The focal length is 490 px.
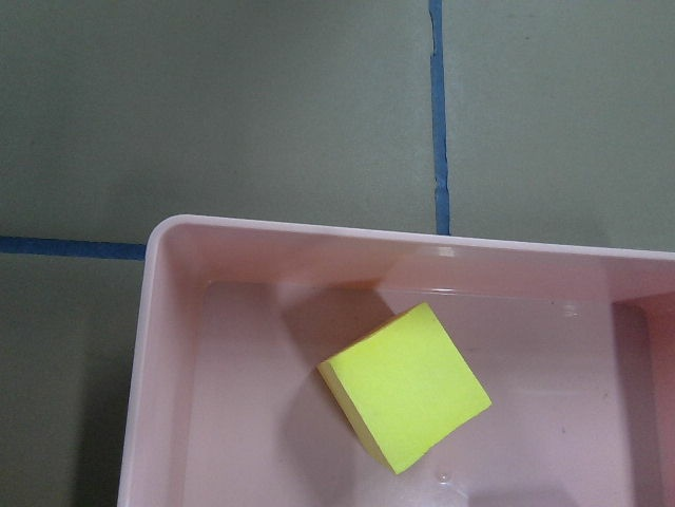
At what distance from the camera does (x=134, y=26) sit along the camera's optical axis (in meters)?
0.33

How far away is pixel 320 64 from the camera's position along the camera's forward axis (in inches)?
13.75

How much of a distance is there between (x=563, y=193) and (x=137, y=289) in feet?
0.98

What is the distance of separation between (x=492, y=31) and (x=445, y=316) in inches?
8.89

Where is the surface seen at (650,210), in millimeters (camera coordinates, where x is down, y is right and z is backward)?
(-34, 233, -366)

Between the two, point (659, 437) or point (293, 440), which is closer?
point (293, 440)

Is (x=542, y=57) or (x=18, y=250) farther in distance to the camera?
(x=542, y=57)

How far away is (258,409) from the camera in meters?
0.29

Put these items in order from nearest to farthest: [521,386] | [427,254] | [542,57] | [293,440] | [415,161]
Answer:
1. [427,254]
2. [293,440]
3. [521,386]
4. [415,161]
5. [542,57]

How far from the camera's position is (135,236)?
0.997 feet

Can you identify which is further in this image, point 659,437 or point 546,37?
point 546,37

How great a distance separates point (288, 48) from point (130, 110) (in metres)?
0.12

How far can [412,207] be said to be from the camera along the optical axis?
33.7cm

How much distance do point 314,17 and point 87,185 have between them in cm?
19.7

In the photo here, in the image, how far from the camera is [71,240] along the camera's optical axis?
0.30 meters

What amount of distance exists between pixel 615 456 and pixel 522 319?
10.6cm

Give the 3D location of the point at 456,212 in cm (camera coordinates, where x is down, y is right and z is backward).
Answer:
(-3.0, 8.2, -34.1)

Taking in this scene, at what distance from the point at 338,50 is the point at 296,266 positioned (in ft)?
0.58

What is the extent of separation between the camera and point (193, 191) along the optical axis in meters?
0.32

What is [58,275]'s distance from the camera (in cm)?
29.2

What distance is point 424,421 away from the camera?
246mm

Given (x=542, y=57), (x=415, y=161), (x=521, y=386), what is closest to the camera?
(x=521, y=386)

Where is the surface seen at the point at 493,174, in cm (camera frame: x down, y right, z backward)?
(-5.8, 11.1, -35.2)
